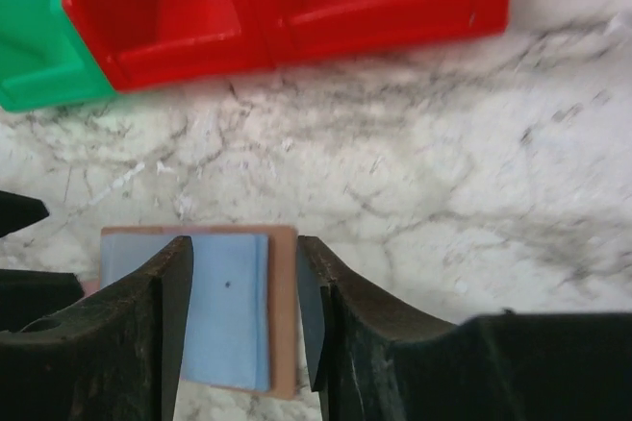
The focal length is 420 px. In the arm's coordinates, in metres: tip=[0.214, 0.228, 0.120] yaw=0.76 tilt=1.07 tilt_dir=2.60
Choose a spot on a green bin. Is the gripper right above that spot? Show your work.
Green bin: at (13, 38)
Spot straight below the gripper: (334, 244)
Error right in the picture: about -0.255 m
Error up in the picture: about 0.172 m
Picture right, in the arm's axes = (cos(yaw), sin(yaw)) = (cos(0.76), sin(0.76)) = (0.725, 0.689)
Picture up, in the arm's axes = (-sin(yaw), cos(yaw)) = (-0.689, 0.725)
Move = error right * picture right + error up * picture up = -0.255 * (0.725, 0.689) + 0.172 * (-0.689, 0.725) = (-0.303, -0.051) m
New position = tip + move = (0.214, 0.228) + (-0.303, -0.051) = (-0.089, 0.177) m
Distance to move = sqrt((-0.303)^2 + (-0.051)^2) = 0.307 m
Lined up (within 0.02 m)? 0.307 >= 0.02, so no
